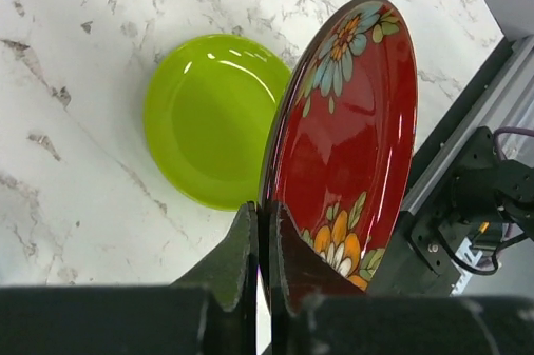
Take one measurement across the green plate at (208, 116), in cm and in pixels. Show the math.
True size ≈ 14.0 cm
Edge pixels: (188, 195), (231, 35)
Size in the image = sqrt((231 - 188)^2 + (195 - 35)^2) = 166 px
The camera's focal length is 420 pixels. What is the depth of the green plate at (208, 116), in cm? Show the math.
Distance = focal length * true size / size in the image = 420 * 14.0 / 166 = 35.4 cm
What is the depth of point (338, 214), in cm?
21.2
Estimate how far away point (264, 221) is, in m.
0.124
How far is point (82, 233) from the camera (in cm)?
30.3
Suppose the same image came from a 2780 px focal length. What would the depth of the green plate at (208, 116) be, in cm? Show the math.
Distance = focal length * true size / size in the image = 2780 * 14.0 / 166 = 234.5 cm
